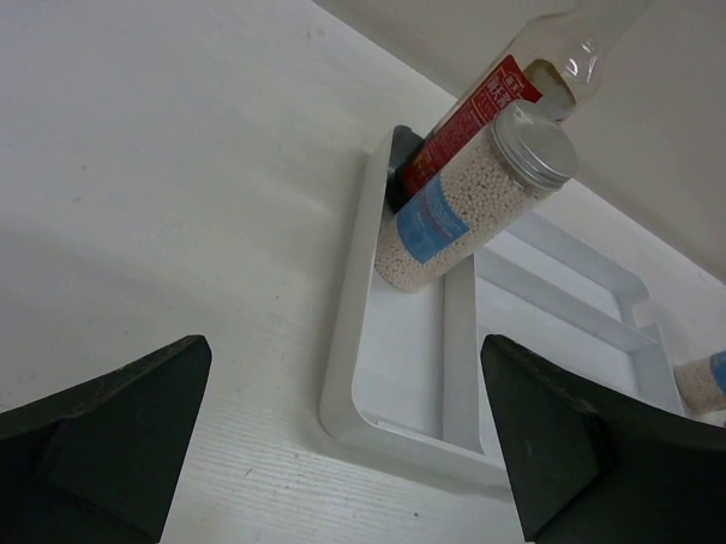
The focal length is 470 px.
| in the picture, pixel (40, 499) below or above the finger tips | below |
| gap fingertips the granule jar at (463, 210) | 17.5 cm |
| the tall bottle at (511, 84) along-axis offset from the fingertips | 21.1 cm |
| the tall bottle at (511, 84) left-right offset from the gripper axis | right 10.3 cm |
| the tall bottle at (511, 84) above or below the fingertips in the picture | above |
